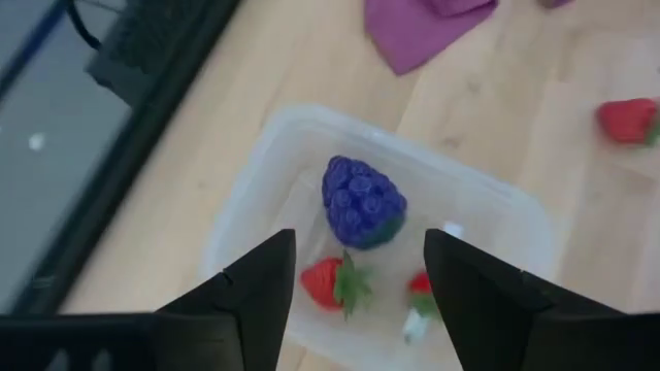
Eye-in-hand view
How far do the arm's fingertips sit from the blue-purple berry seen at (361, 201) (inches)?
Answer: 3.1
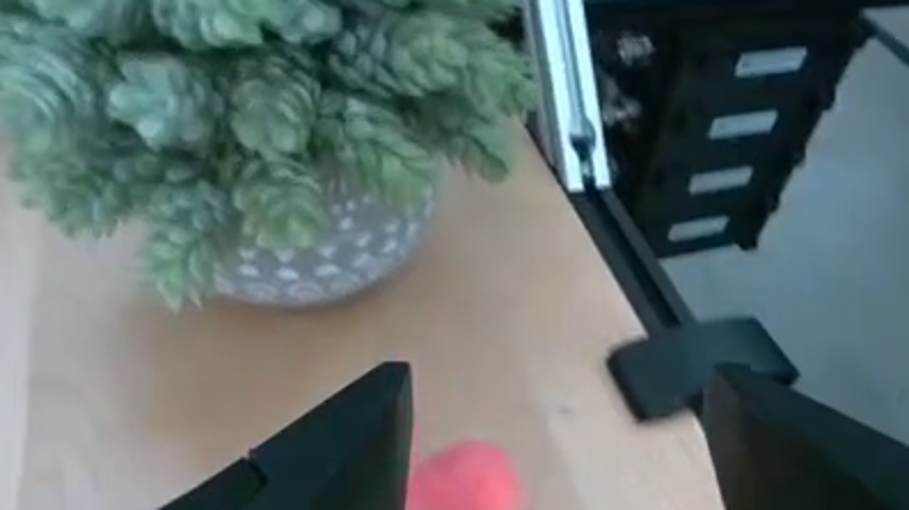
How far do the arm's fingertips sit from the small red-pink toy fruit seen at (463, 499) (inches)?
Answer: 3.1
